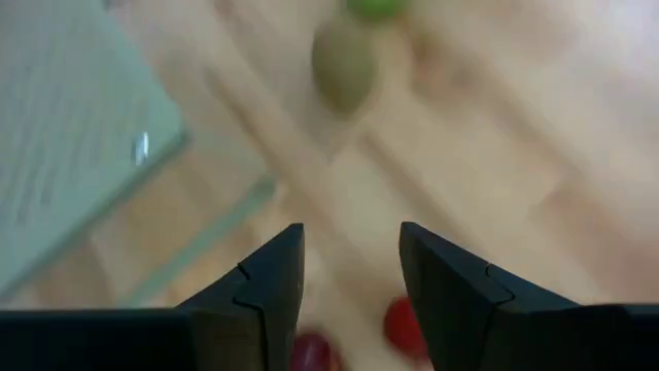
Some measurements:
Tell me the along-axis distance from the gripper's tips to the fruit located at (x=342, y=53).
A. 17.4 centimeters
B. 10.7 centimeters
A

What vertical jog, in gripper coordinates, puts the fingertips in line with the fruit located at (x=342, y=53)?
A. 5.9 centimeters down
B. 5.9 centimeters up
B

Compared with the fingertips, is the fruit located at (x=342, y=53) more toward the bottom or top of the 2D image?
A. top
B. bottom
A

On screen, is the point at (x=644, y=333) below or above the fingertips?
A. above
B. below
B

